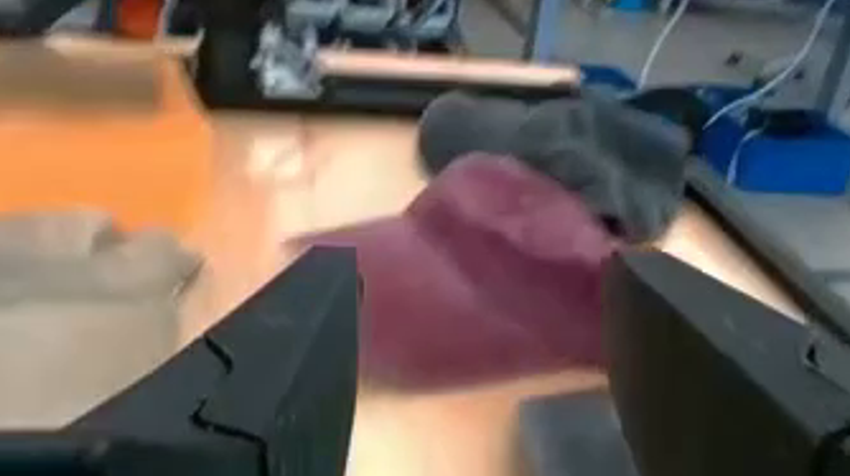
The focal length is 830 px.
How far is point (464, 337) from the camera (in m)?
0.415
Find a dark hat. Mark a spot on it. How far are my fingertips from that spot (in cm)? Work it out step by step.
Where the fingertips would meet: pixel (481, 265), depth ~ 10.9 cm
Dark hat: pixel (563, 123), depth ~ 62.9 cm
Forward = object depth - fingertip depth = 62.9 - 10.9 = 52.0 cm
Right of the fingertips ~ 11.3 cm
Down from the fingertips ~ -1.9 cm
Straight-line distance = sqrt(forward**2 + right**2 + down**2) = sqrt(52.0**2 + 11.3**2 + (-1.9)**2) = 53.2 cm
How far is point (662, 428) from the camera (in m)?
0.087
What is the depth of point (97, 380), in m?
0.339
